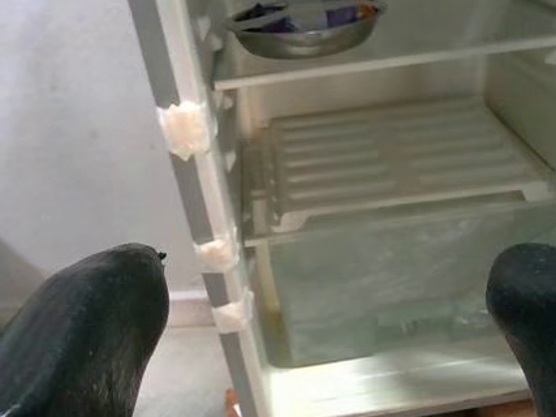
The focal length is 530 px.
How far away does point (171, 9) sit from the point where this was shot (cm)? A rough figure will do. Return JSON.
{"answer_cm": 37}
Tell me how far into the scene point (232, 76) sits, measured from the camera. [cm] A rough figure will do. Return JSON.
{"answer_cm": 49}
How much is the distance from point (382, 361) to point (171, 9) (cm)? A rough figure will do. Return JSON.
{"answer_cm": 50}
What's the depth of point (327, 274) in this frame (cm)? A rough figure will do. Return JSON.
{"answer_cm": 61}
Give the depth of point (255, 57) relative to the camera. [cm] A rough figure will do. Return JSON.
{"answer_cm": 53}
I'd like the distance from the camera to point (291, 18). [cm] A rough figure will do. Return JSON.
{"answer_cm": 52}
Distance from point (236, 332) to point (255, 57) (cm)? A rough figure will do. Return JSON.
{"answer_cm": 27}
